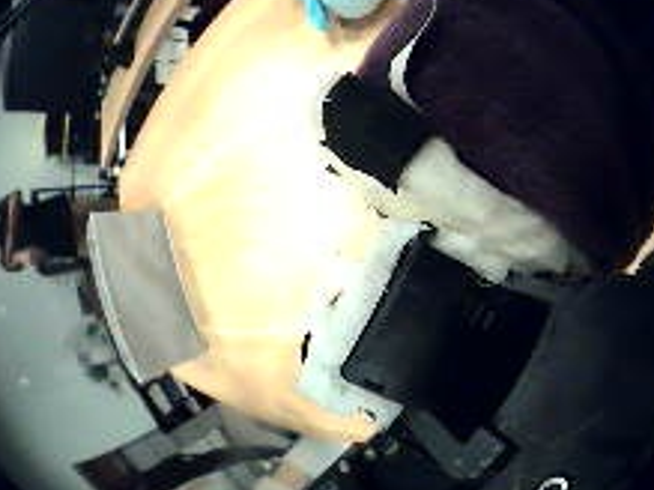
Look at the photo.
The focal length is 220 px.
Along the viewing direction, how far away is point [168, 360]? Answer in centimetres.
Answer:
35.2 centimetres
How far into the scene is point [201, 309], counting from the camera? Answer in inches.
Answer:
16.1 inches
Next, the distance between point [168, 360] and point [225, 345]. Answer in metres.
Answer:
0.120 metres
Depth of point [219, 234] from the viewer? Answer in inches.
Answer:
12.8 inches
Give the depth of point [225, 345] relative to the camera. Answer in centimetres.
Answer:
39.4 centimetres
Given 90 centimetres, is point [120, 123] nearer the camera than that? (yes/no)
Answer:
Yes
